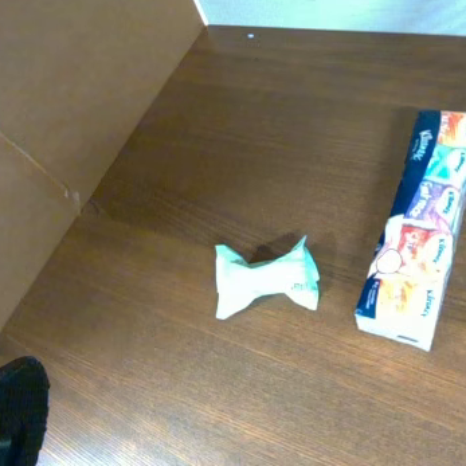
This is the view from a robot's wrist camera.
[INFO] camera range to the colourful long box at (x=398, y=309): 0.40 m
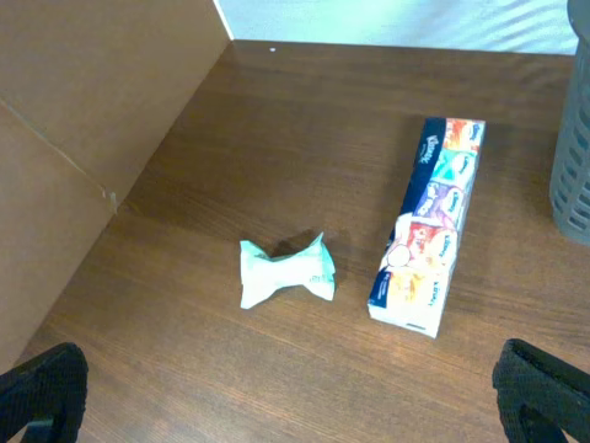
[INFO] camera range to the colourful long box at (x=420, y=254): 0.42 m
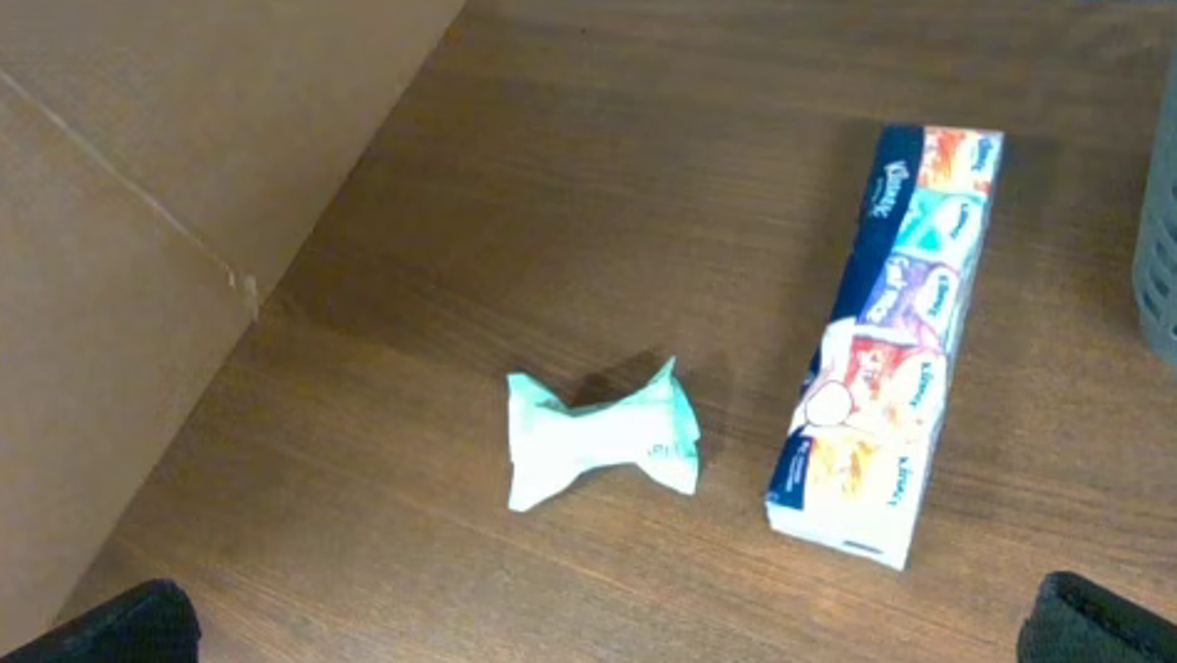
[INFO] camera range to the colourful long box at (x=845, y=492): 0.40 m
